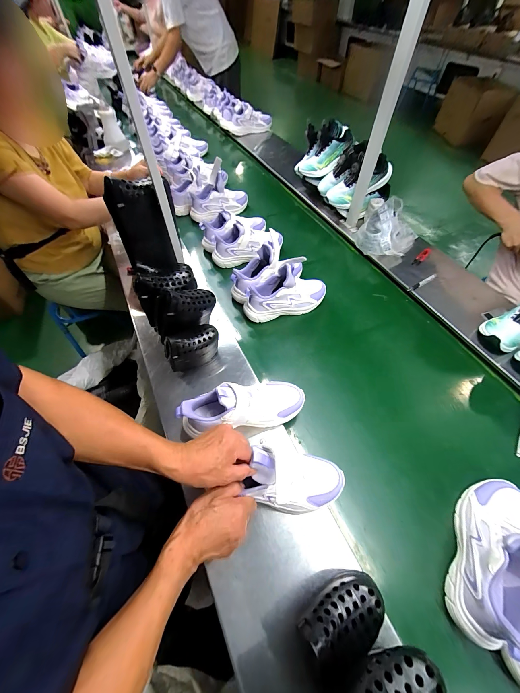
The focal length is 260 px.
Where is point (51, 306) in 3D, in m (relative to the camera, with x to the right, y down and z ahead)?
(-0.907, -0.177, 1.139)

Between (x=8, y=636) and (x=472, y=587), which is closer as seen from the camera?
(x=8, y=636)

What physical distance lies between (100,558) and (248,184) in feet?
5.08

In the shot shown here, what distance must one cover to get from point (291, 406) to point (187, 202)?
903 mm

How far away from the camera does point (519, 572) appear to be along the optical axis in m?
0.41

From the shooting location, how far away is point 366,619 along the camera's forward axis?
13.47 inches

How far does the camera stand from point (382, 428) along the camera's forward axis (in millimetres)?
587

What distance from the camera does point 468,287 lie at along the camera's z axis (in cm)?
93.7

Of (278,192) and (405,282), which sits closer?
(405,282)

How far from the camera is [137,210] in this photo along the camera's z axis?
643 mm

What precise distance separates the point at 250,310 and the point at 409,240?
2.080 feet

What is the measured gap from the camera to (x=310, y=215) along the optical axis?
3.701ft

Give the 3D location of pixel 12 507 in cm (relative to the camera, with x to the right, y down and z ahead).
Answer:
(-18.6, 12.1, 19.7)

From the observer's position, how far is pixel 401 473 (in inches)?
21.50

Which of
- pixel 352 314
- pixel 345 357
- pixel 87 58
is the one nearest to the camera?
pixel 345 357

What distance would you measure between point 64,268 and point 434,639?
136.0 cm

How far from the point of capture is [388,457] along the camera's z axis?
56.2 centimetres

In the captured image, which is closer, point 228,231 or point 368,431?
point 368,431

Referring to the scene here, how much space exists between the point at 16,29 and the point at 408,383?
66.81 inches

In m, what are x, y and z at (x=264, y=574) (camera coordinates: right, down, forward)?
(0.008, 0.379, 0.433)

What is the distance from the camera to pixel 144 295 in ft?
1.97

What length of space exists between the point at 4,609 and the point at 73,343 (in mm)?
1334

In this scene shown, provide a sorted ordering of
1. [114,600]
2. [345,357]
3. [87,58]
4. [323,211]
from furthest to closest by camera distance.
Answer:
[87,58], [323,211], [345,357], [114,600]
